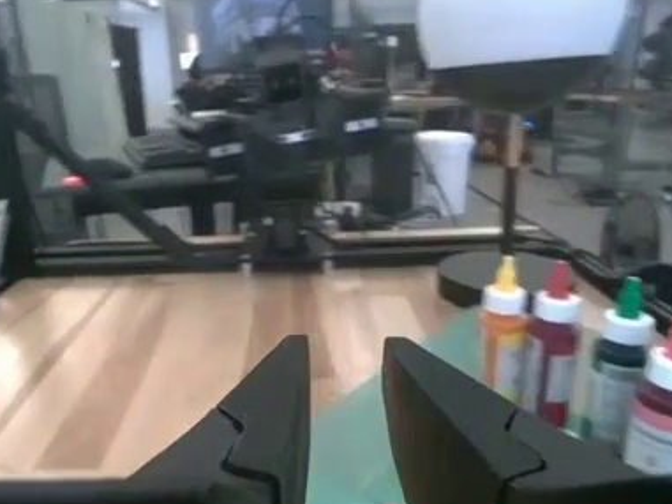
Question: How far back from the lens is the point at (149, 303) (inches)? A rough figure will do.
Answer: around 26 inches

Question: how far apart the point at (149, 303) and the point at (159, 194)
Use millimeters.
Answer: around 465 millimeters

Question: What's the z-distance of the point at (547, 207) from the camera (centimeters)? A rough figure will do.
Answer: around 457 centimeters

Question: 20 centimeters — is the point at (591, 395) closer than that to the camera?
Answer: no

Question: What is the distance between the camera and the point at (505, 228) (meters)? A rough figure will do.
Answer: around 0.66 meters

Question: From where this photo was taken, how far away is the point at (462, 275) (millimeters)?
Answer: around 664 millimeters

